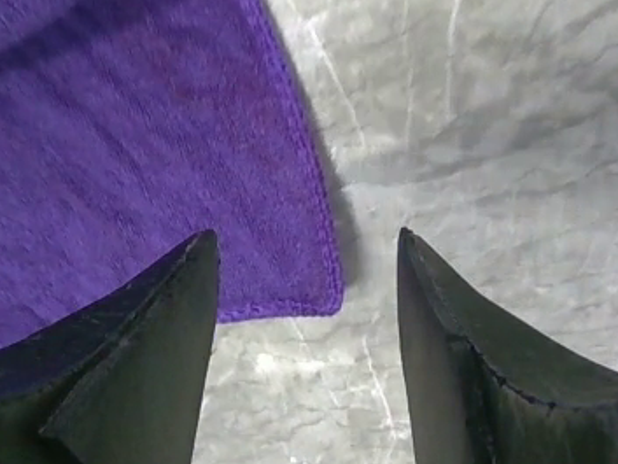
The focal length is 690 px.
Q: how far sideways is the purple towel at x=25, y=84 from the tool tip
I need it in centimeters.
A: Something like 8.3 cm left.
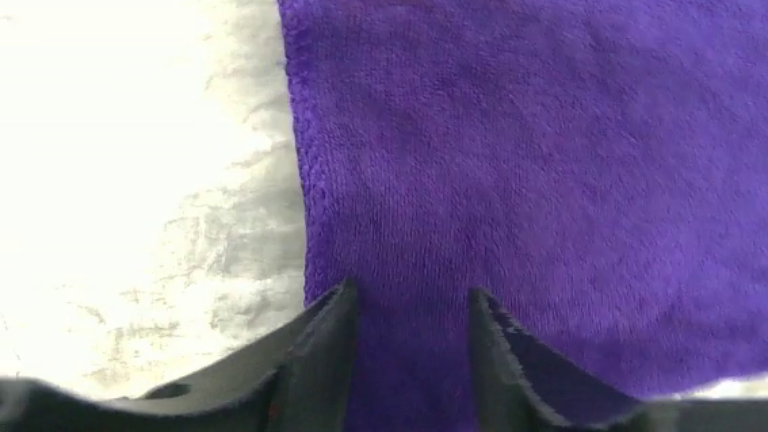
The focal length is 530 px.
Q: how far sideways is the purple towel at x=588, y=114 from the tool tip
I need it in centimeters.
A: Something like 5.1 cm right.
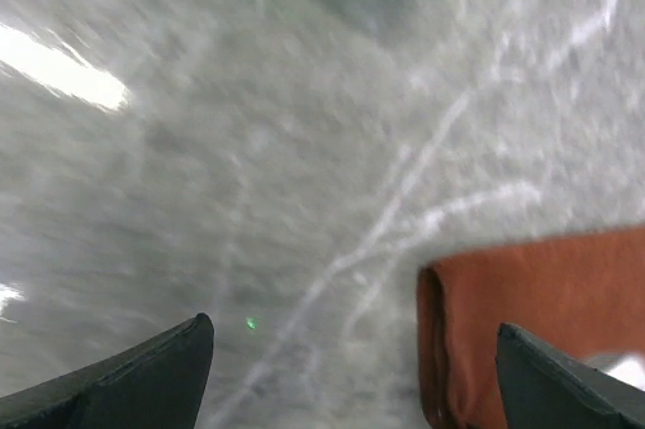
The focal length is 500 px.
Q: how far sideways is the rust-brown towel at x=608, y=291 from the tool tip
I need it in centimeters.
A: Something like 18.6 cm right.
